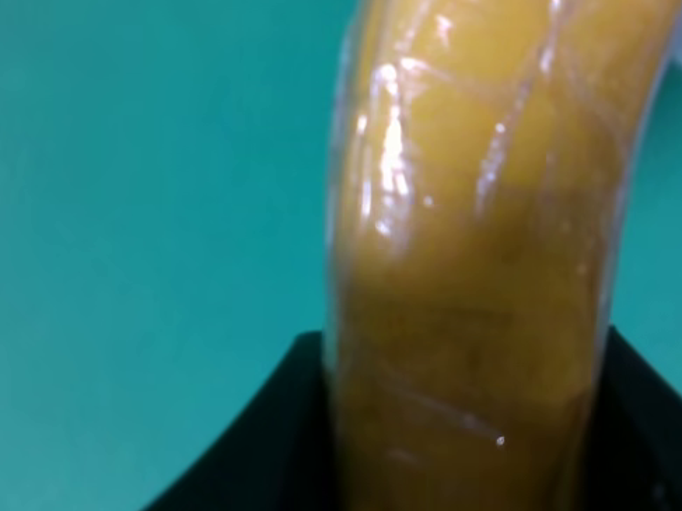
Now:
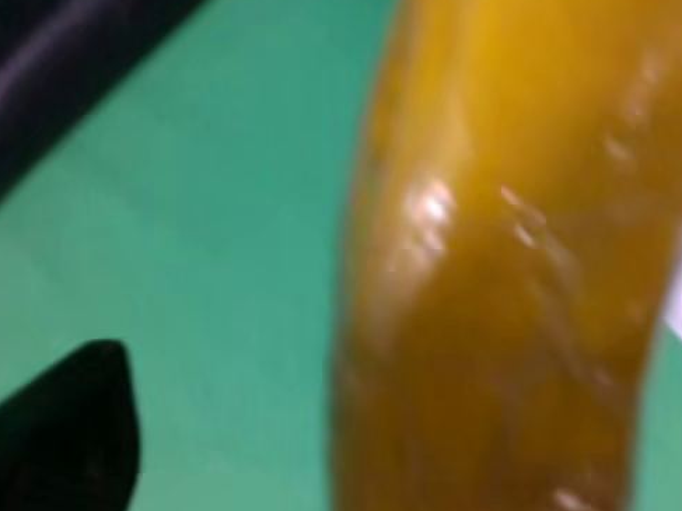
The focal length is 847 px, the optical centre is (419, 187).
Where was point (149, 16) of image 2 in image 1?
out of view
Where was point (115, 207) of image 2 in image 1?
out of view
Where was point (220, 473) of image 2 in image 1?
[182, 142]
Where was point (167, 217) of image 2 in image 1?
out of view
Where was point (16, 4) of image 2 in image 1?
out of view
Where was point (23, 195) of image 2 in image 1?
out of view
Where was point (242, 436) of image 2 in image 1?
[223, 109]
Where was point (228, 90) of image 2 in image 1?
out of view
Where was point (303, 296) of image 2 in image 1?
out of view
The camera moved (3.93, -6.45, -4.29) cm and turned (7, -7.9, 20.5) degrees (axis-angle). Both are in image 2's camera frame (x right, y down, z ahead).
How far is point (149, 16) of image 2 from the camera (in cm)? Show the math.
In image 1: out of view, so can't triangulate
Depth by eye ≈ 25.1 cm
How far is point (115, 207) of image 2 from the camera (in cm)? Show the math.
In image 1: out of view, so can't triangulate
Depth by eye ≈ 28.4 cm
